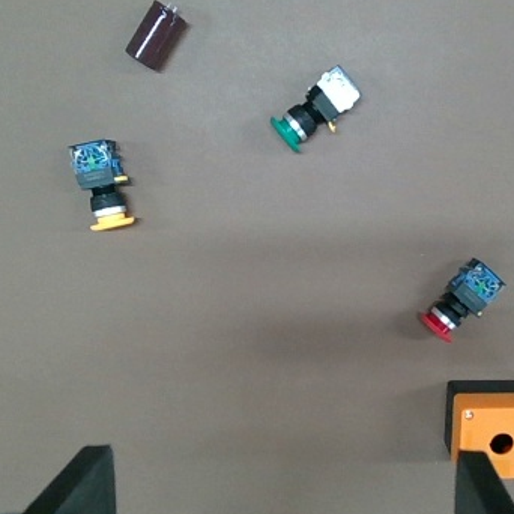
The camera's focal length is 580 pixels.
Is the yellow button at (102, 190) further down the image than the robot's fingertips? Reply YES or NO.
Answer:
NO
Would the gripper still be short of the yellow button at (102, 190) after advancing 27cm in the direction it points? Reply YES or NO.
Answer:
YES
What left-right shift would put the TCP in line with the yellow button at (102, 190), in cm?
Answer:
18.7cm to the left
